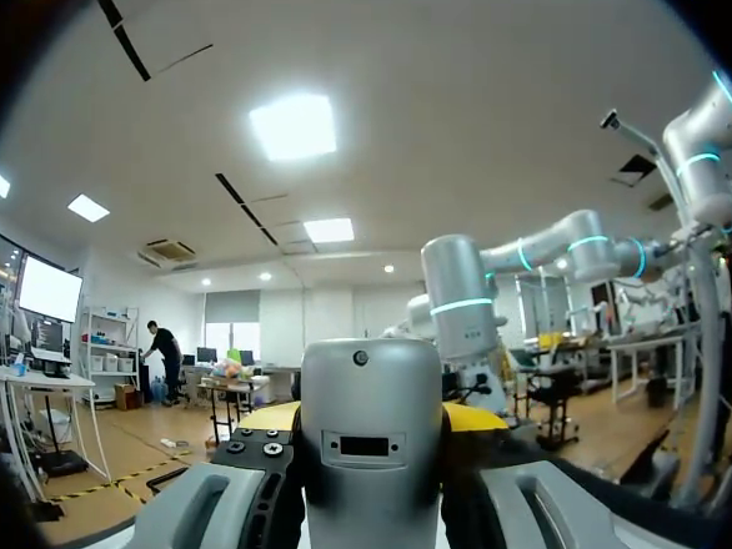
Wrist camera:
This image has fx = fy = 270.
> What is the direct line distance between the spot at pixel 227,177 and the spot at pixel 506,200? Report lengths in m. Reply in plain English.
About 3.10 m apart.
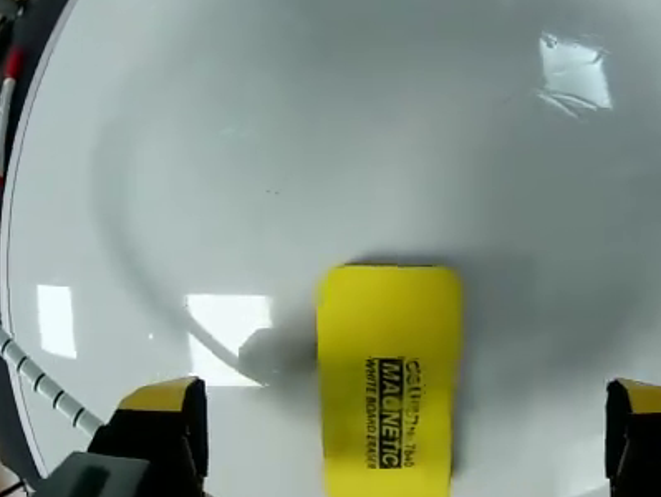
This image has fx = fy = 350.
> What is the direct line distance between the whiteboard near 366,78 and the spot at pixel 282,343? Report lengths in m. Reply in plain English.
About 0.12 m apart.
